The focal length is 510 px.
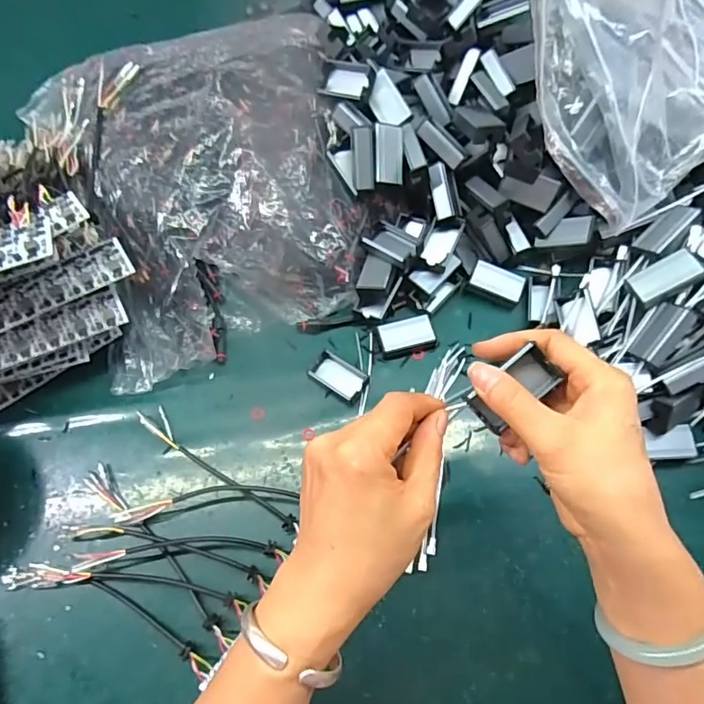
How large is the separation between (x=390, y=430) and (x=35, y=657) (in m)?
0.357

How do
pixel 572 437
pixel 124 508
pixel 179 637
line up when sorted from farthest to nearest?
pixel 124 508
pixel 179 637
pixel 572 437

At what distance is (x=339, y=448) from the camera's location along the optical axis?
0.802 ft

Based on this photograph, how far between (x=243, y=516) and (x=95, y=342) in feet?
0.732

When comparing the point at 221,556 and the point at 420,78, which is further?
the point at 420,78

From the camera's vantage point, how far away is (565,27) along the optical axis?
1.449ft

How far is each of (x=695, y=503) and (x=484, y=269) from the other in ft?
0.893

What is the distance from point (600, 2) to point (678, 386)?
35.4cm

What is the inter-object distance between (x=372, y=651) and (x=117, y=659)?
0.659ft

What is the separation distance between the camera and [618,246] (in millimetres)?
489

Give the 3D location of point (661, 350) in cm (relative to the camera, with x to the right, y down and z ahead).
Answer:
(25.1, 0.0, 42.2)

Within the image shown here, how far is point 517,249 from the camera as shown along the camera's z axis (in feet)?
1.658

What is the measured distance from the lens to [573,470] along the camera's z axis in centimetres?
25.9

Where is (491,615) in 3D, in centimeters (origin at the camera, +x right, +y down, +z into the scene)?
(11.0, 21.0, 39.3)

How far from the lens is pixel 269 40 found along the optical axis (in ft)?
1.748

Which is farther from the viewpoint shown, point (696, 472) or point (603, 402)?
point (696, 472)

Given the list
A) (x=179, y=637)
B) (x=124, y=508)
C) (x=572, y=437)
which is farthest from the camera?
(x=124, y=508)

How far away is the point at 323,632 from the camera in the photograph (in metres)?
0.243

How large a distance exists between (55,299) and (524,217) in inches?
16.93

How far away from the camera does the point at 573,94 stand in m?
0.454

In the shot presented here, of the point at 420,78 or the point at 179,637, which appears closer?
the point at 179,637

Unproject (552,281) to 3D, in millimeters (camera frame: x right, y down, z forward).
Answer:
(193, -67, 504)

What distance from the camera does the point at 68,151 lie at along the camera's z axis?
0.495m
